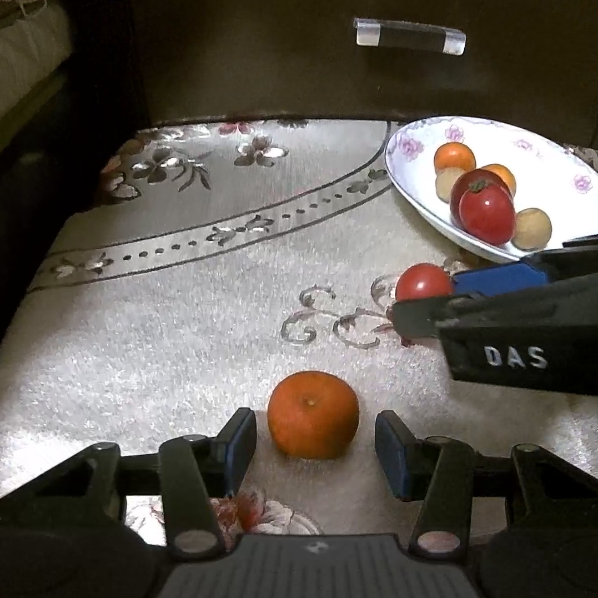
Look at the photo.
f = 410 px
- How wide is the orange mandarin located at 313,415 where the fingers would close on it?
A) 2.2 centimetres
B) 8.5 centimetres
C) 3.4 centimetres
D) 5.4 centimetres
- C
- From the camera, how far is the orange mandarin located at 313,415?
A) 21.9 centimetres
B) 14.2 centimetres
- B
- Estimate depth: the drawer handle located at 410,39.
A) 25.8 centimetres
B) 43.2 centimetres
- A
